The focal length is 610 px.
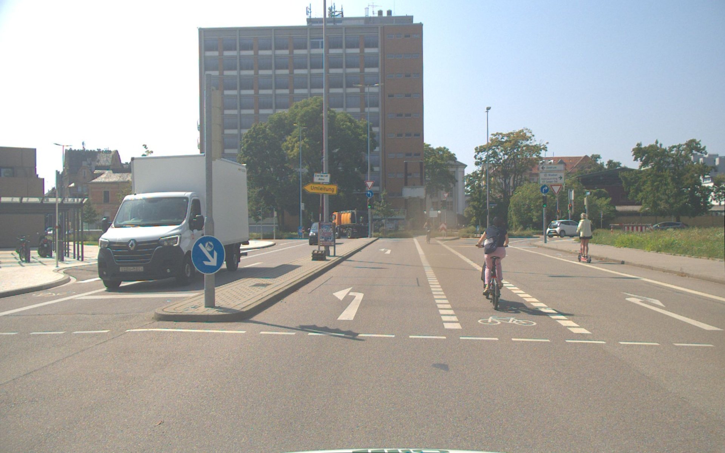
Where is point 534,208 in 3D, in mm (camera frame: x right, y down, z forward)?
(21448, -1784, 78508)

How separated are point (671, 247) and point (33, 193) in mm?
39692

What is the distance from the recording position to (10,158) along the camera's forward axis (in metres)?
49.3

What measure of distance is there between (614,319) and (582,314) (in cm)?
70

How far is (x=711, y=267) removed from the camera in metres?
19.5

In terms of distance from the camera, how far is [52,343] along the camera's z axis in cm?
779

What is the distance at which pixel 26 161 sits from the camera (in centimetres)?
4982

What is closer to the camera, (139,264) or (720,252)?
(139,264)

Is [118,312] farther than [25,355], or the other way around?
[118,312]

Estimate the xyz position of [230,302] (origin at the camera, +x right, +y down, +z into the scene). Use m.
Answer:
(-2.35, 1.29, 10.43)

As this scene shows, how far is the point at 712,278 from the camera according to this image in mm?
17085

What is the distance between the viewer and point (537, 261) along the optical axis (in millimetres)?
24468

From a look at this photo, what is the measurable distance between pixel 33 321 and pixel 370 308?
5.47 metres

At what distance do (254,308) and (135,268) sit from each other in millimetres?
5596

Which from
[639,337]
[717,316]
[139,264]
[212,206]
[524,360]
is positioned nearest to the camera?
[524,360]

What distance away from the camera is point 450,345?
300 inches

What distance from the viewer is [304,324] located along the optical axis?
29.5ft

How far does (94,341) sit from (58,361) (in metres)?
1.13

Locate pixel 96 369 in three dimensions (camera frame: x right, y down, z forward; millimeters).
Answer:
(-2822, 1448, 6323)

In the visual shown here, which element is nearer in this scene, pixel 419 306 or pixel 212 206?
pixel 419 306

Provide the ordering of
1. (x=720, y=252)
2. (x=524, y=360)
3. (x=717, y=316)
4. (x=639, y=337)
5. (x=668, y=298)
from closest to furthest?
(x=524, y=360) → (x=639, y=337) → (x=717, y=316) → (x=668, y=298) → (x=720, y=252)

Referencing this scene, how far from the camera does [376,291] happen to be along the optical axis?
13.4 meters

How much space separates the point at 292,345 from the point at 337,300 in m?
4.32
